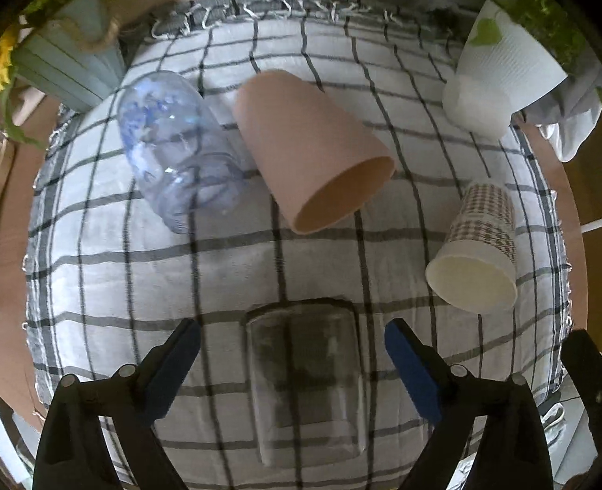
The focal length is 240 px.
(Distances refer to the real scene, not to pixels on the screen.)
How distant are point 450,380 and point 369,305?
0.325 feet

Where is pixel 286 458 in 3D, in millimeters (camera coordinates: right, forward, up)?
(-9, 120, -150)

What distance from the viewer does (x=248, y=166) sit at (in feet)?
0.540

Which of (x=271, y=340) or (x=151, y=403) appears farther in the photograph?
(x=271, y=340)

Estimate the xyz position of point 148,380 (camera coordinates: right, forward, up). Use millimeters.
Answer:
(-50, 58, -44)

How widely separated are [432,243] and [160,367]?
0.196 m

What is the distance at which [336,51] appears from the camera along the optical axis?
210 mm

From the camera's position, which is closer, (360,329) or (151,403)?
(151,403)

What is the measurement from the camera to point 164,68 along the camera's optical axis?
0.165 meters

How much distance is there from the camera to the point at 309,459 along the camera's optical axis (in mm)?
123

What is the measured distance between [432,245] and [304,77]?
18.6cm

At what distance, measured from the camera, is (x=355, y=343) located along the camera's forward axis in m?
0.151

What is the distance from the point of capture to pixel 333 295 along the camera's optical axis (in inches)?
6.05

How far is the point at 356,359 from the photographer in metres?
0.149

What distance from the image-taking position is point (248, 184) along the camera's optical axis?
0.529 ft

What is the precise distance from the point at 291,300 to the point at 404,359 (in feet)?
0.262

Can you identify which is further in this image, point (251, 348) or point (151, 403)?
point (251, 348)
